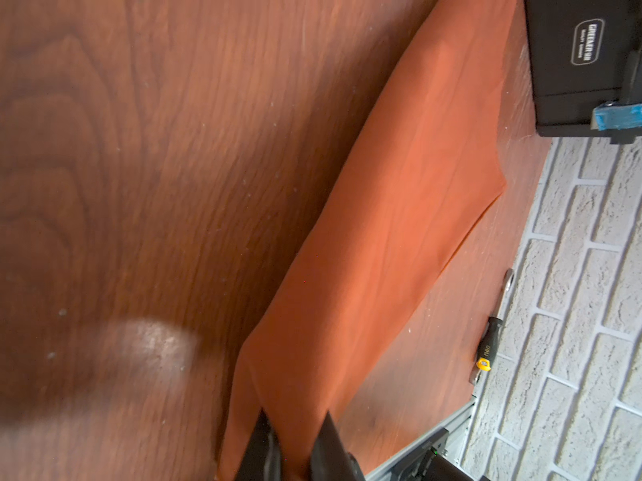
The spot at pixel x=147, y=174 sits 9 centimetres from the camera.
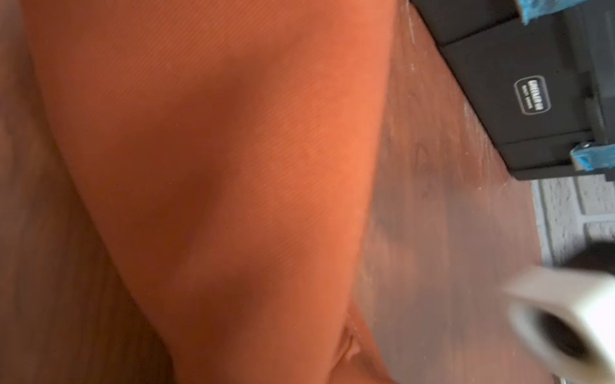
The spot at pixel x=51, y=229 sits 7 centimetres from the camera.
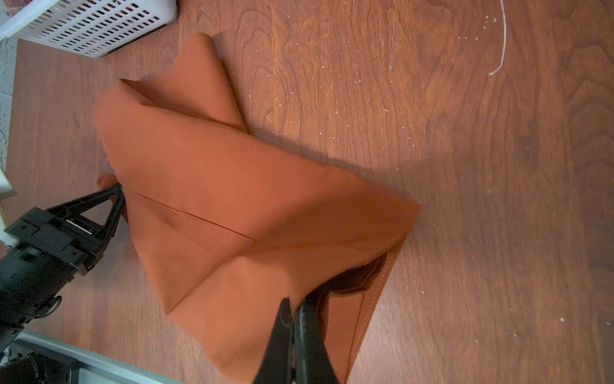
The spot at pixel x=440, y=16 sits 18 centimetres from the camera.
